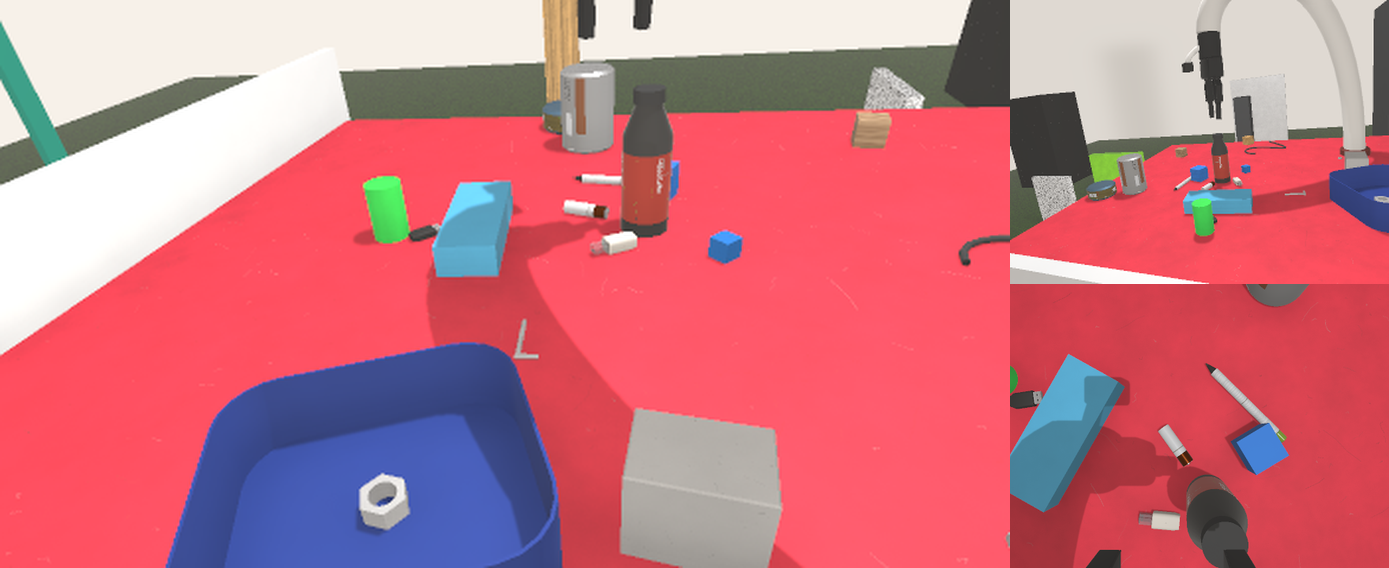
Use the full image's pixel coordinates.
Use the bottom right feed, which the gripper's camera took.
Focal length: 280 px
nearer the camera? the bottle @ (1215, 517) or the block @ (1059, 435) the bottle
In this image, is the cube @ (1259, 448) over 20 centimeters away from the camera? yes
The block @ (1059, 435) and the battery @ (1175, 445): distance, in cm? 12.4 centimeters
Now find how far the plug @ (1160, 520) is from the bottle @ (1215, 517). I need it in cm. 13.5 centimeters
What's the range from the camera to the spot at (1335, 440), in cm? 33.4 centimeters
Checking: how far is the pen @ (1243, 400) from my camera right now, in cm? 32.0 centimeters
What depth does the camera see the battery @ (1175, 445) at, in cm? 31.0 centimeters
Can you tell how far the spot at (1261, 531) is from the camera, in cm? 32.6 centimeters
